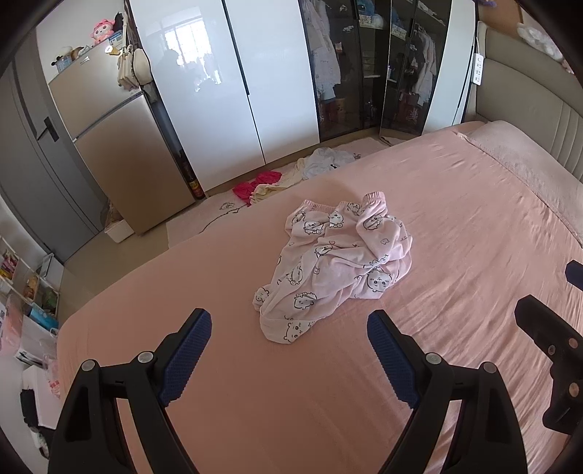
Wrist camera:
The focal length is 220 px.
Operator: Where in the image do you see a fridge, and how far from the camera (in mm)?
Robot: (124, 153), 894mm
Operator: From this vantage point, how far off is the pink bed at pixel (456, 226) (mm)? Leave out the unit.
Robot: 378
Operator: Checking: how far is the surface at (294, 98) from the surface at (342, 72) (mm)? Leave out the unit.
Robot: 393
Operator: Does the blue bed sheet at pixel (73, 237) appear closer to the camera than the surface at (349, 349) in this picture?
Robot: blue bed sheet not found
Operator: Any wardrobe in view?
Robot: yes
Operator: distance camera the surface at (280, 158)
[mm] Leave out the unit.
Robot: 1447
